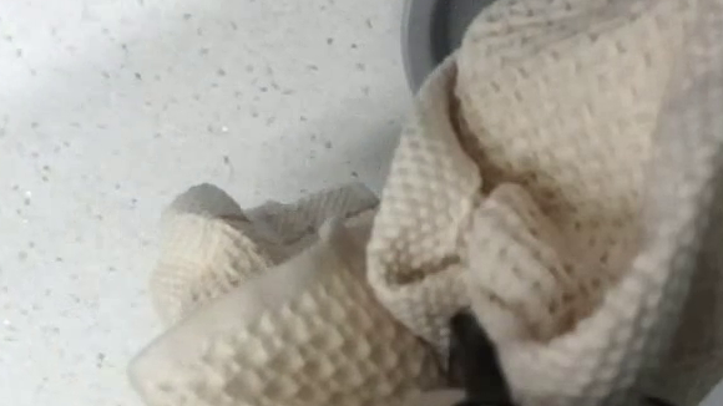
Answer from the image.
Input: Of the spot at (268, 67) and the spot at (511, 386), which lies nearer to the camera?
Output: spot at (511, 386)
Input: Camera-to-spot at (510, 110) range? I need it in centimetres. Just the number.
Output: 16.4
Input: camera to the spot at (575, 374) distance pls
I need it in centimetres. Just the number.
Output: 13.0
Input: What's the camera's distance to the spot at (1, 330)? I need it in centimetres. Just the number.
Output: 37.5
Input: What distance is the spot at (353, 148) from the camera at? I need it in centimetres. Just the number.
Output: 36.7
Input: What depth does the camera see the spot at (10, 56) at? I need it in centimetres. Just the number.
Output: 33.9
